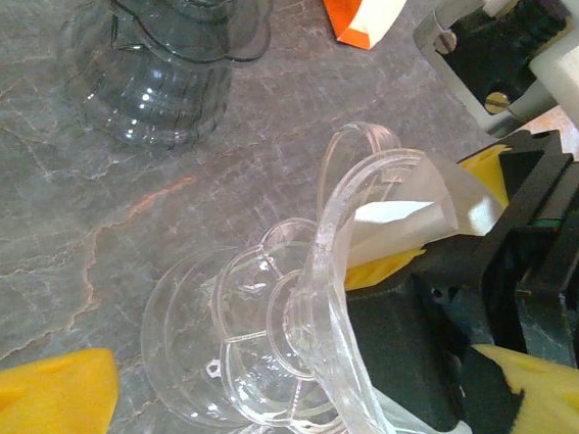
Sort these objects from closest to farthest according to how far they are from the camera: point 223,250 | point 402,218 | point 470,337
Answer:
point 470,337 < point 402,218 < point 223,250

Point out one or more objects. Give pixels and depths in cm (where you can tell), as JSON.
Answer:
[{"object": "white paper coffee filter", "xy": [405, 218], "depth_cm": 13.4}, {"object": "clear plastic dripper", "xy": [232, 350]}]

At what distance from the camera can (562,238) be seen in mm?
101

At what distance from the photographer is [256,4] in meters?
0.220

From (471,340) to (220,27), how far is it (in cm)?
17.9

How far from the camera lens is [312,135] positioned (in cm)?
36.0

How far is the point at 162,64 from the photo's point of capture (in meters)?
0.205

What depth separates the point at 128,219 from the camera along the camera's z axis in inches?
9.75

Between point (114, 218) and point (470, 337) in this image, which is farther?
point (114, 218)

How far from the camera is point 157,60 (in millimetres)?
203

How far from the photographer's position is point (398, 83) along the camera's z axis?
463 mm

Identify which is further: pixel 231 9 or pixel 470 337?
pixel 231 9

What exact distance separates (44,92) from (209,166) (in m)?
0.112

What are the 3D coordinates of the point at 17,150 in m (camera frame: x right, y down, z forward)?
(-0.154, -0.038, 0.223)

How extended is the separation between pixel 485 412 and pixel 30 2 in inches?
12.54

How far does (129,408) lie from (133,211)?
0.115m

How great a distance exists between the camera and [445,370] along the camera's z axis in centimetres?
12.1

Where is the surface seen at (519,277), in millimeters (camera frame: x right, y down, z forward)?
(62, 16, 109)
